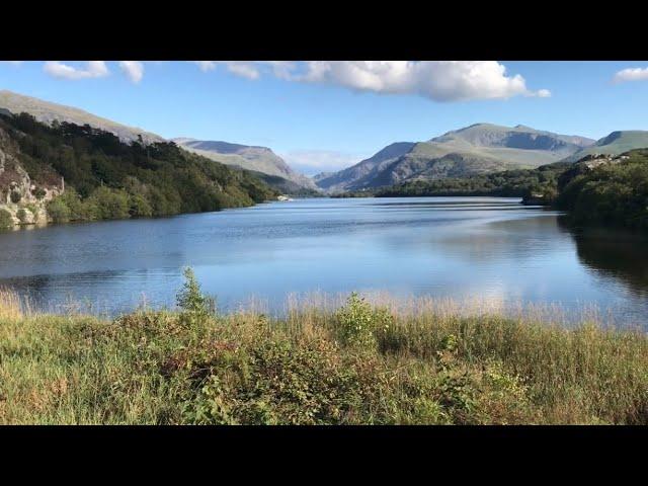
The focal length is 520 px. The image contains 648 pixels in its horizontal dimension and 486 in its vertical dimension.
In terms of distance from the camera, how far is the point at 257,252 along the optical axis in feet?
142

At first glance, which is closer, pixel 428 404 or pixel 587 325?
pixel 428 404

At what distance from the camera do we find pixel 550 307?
68.8 feet

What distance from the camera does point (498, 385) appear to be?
742cm

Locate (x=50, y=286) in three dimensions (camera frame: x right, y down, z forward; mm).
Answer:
(-15257, 2397, 28781)

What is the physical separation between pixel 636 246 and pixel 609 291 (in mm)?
20384

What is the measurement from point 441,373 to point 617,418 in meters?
2.54

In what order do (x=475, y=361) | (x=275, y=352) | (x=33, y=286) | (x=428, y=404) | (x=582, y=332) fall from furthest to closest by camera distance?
(x=33, y=286) > (x=582, y=332) > (x=475, y=361) > (x=275, y=352) > (x=428, y=404)

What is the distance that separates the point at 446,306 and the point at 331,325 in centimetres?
565

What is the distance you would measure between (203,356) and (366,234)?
52.1 meters

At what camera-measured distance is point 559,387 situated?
8.80 metres

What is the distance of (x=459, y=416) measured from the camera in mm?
6297

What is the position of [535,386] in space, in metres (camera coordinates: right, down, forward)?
(3.55, 2.41, 8.70)

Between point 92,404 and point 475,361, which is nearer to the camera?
point 92,404

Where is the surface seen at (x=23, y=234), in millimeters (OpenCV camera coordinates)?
(-38531, -1105, 66312)

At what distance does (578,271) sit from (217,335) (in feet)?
90.5

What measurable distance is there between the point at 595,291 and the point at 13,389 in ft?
84.9

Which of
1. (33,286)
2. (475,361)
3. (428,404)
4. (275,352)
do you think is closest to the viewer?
(428,404)

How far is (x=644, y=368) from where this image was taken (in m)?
10.1

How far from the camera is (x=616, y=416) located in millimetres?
7570

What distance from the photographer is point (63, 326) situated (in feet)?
41.5

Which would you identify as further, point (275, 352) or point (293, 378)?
point (275, 352)

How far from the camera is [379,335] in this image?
43.0 feet
